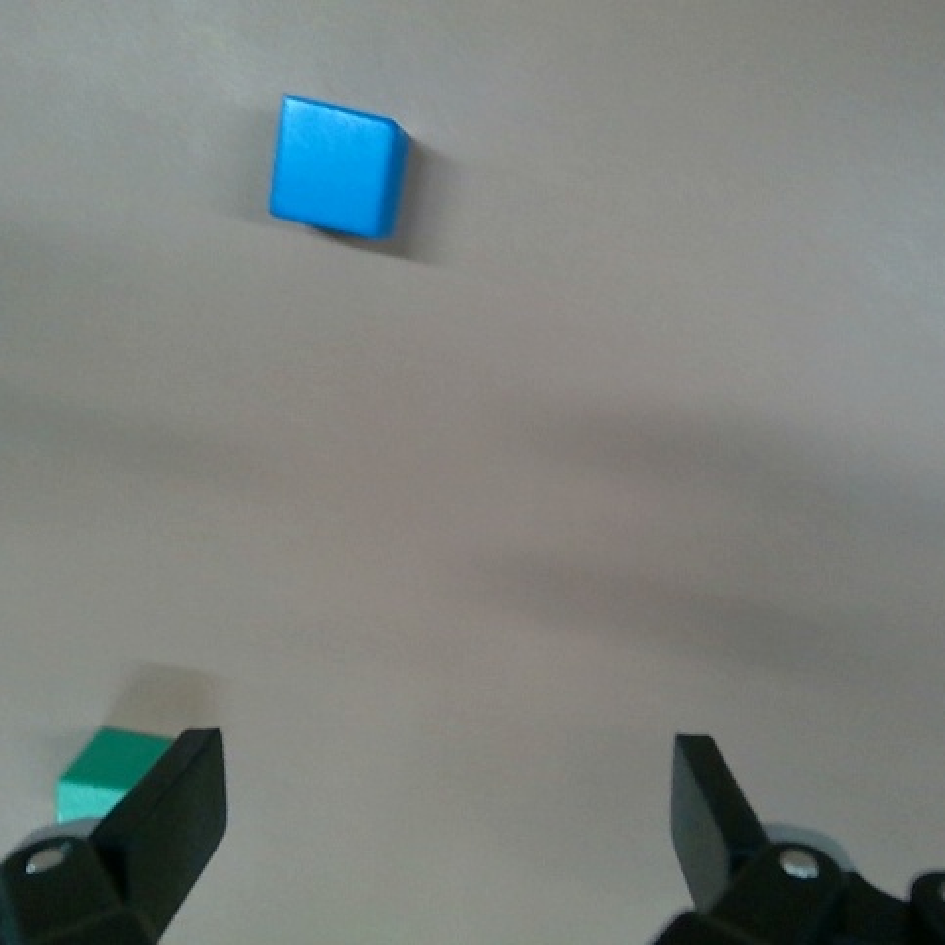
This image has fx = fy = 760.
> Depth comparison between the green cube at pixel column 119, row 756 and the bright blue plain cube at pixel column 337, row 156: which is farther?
the green cube
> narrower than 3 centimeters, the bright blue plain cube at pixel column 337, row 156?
no
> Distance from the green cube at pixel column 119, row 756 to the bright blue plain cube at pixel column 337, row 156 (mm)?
367 millimeters
